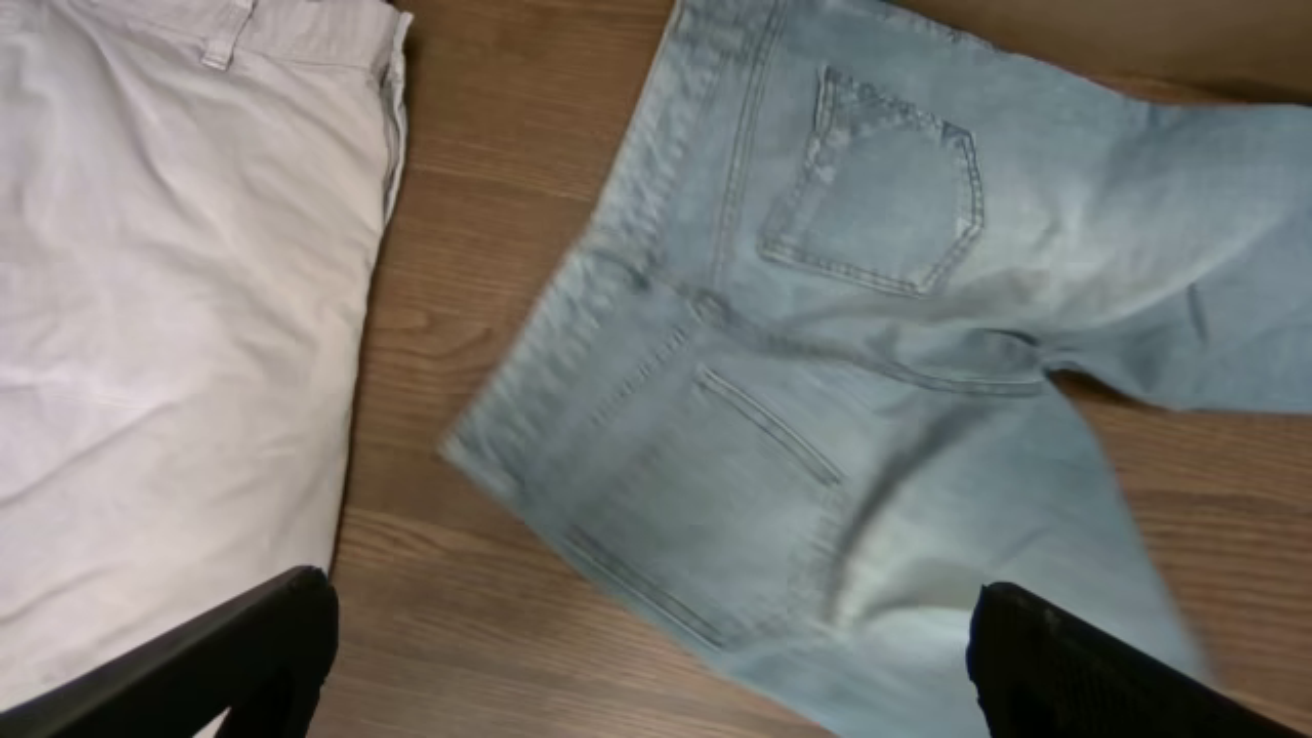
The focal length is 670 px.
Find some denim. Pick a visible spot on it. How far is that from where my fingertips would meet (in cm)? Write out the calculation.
Where the fingertips would meet: at (651, 607), depth ≈ 9.5 cm
Denim: at (909, 226), depth ≈ 41.2 cm
Forward = object depth - fingertip depth = 41.2 - 9.5 = 31.7 cm
Right of the fingertips ≈ 15.6 cm
Down from the fingertips ≈ -12.4 cm
Total distance = sqrt(forward^2 + right^2 + down^2) = sqrt(31.7^2 + 15.6^2 + (-12.4)^2) = 37.4 cm
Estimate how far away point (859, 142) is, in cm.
41.9
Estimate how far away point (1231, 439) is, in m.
0.419
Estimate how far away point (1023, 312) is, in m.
0.410
